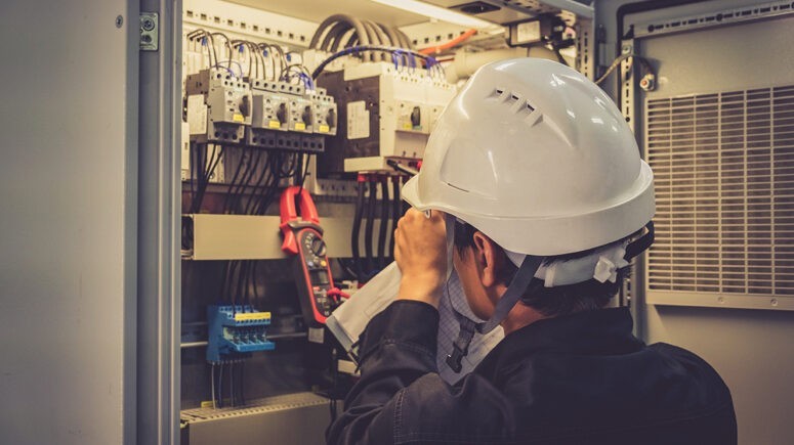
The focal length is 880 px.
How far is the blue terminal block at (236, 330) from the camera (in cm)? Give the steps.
Endpoints: (207, 344), (275, 344)
Real span ≈ 21.1 cm
Span in the image = 275 − 207 = 68 px
Depth = focal length × real span ÷ span in the image = 880 × 21.1 ÷ 68 = 273.1 cm
